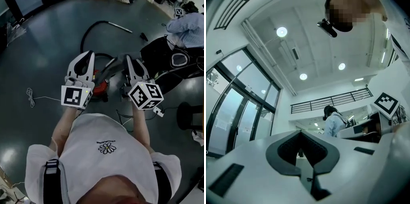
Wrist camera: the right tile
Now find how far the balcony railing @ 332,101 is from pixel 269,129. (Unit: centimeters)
415.2
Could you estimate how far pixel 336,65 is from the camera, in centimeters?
399.6
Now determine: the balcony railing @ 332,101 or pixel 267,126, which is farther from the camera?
balcony railing @ 332,101
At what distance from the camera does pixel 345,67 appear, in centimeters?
411.6
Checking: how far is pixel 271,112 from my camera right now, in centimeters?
290.4
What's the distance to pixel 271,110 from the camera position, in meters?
2.913
